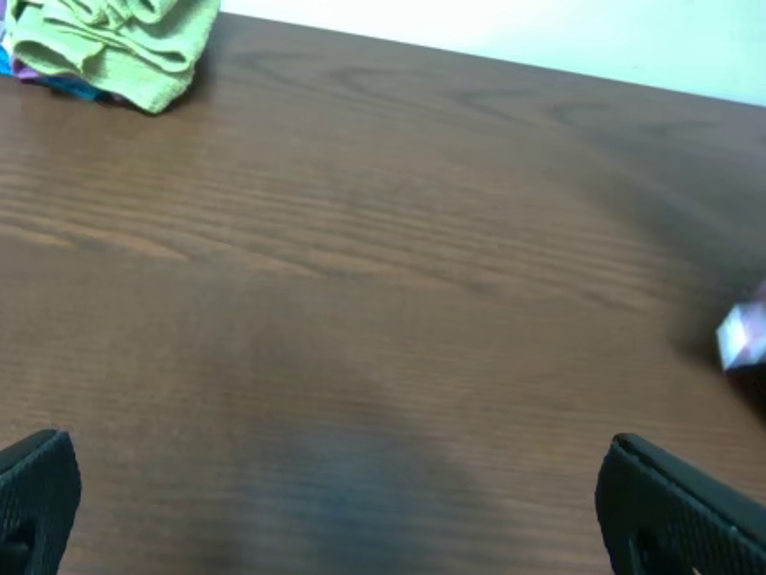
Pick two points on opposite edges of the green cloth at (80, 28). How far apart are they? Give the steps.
Physical span ≈ 13.7 cm
Edge pixels: (9, 28), (209, 28)
Span in pixels = 209 - 9 = 200 px
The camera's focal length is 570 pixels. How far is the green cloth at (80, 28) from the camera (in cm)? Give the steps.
Distance from the camera = focal length * physical span / span in pixels = 570 * 13.7 / 200 = 39.0 cm
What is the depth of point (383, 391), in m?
0.277
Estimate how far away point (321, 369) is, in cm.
28.0
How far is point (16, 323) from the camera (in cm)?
26.7
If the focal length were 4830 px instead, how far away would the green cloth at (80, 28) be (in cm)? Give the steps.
Distance from the camera = focal length * physical span / span in pixels = 4830 * 13.7 / 200 = 330.9 cm
